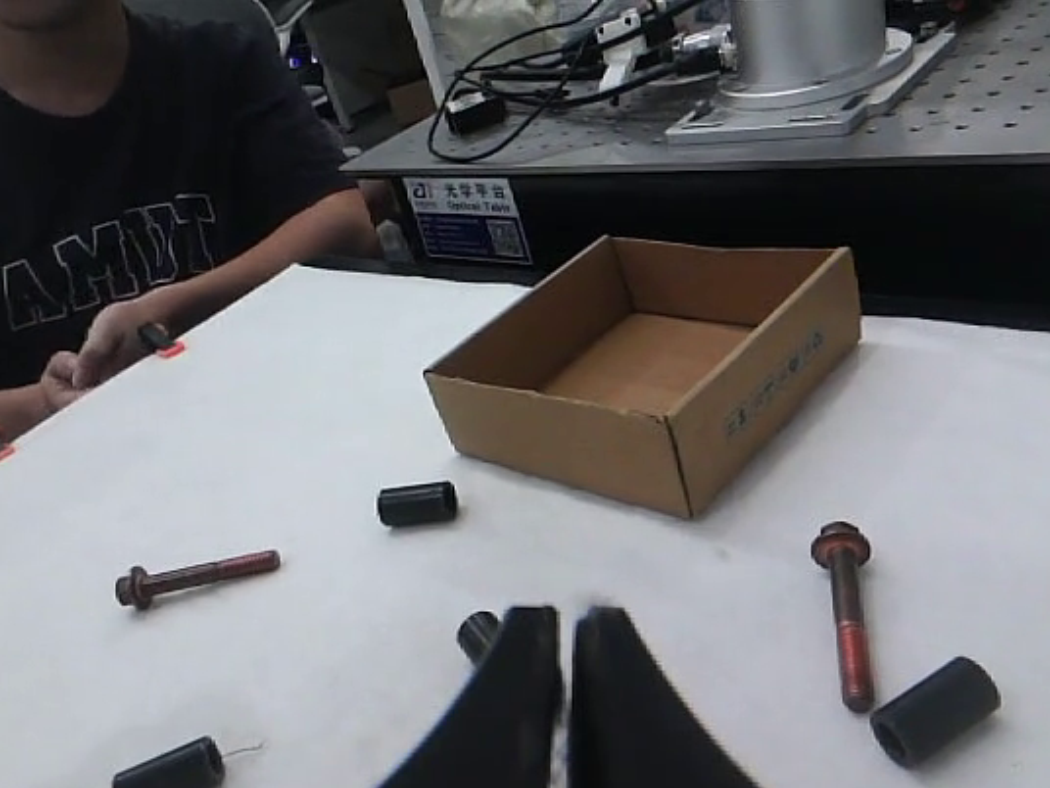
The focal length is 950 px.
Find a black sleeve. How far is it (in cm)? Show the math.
Location: (290, 157)
Edge pixels: (233, 148), (313, 111)
Size in pixels = √((313 - 233)² + (148 - 111)²) = 88 px
Real size ≈ 8.3 cm
Distance = focal length × real size / size in pixels = 950 × 8.3 / 88 = 89.6 cm
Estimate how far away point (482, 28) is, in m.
2.21
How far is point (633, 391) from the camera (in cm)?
47.5
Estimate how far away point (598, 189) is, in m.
0.61
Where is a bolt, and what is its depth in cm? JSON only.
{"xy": [843, 549], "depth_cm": 33.7}
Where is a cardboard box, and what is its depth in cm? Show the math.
Location: (643, 373)
Edge pixels: (432, 366), (815, 385)
Size in pixels = √((815 - 432)² + (385 - 366)²) = 383 px
Real size ≈ 17.9 cm
Distance = focal length × real size / size in pixels = 950 × 17.9 / 383 = 44.4 cm
